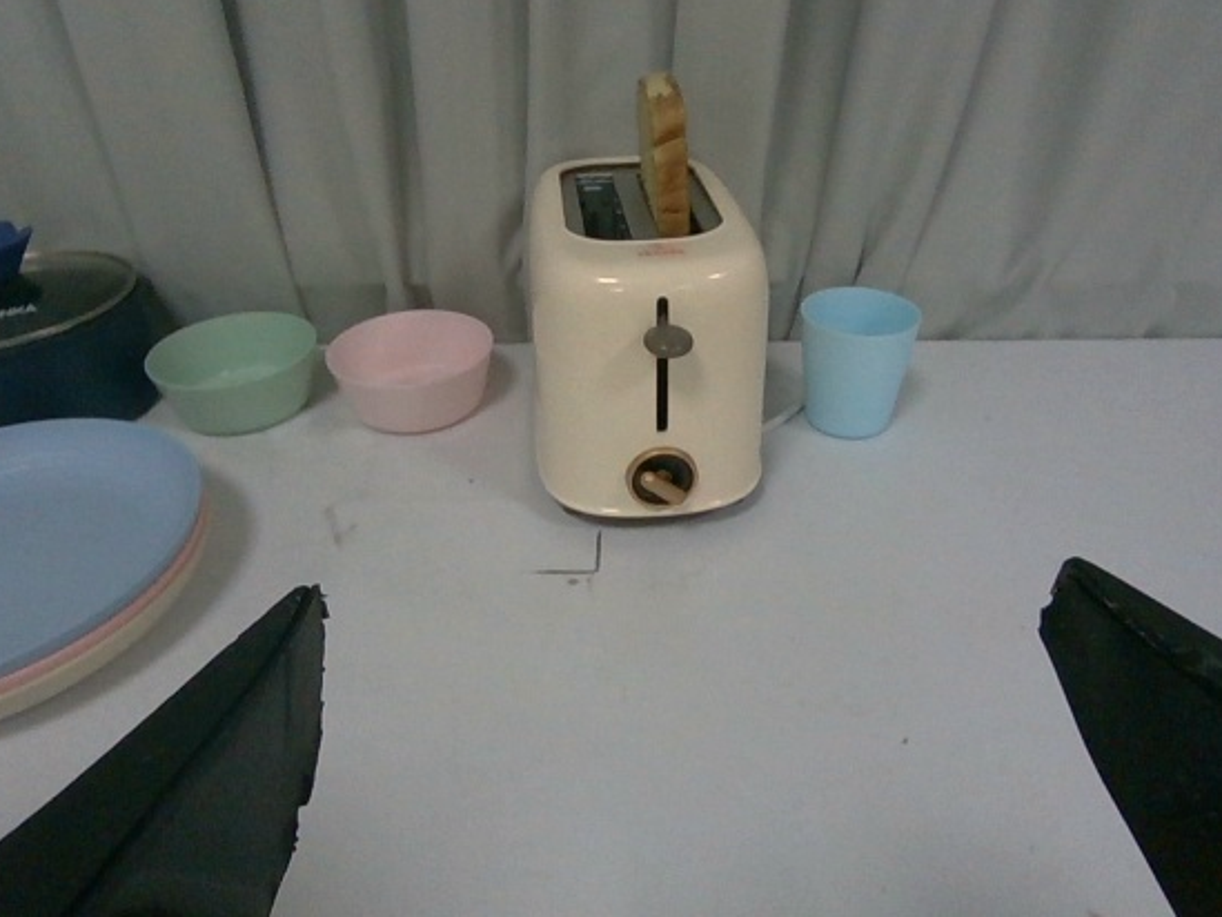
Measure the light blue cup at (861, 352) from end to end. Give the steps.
Real size ~ 10.3 cm
Opposite edges: (861, 288), (861, 437)
Apparent size = 437 - 288 = 149 px
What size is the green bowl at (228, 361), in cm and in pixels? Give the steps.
Real size ~ 11.5 cm
Opposite edges: (148, 372), (312, 372)
Apparent size = 312 - 148 = 164 px
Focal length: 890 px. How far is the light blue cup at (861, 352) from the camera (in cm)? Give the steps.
Depth = focal length * real size / apparent size = 890 * 10.3 / 149 = 61.5 cm
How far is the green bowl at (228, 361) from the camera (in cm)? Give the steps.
Depth = focal length * real size / apparent size = 890 * 11.5 / 164 = 62.4 cm
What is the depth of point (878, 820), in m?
0.359
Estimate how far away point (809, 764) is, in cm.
38.1
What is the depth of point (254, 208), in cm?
64.8
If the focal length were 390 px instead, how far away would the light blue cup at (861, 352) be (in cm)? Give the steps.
Depth = focal length * real size / apparent size = 390 * 10.3 / 149 = 27.0 cm
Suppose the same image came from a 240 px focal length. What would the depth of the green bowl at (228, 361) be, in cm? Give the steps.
Depth = focal length * real size / apparent size = 240 * 11.5 / 164 = 16.8 cm
